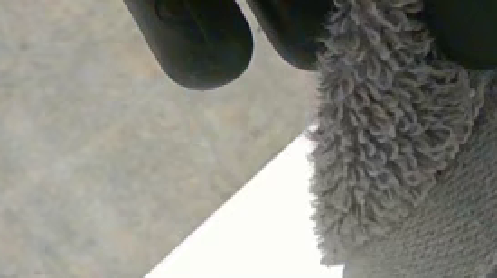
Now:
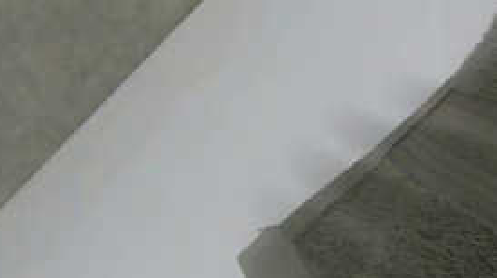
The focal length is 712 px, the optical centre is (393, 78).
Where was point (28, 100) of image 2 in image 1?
[206, 153]
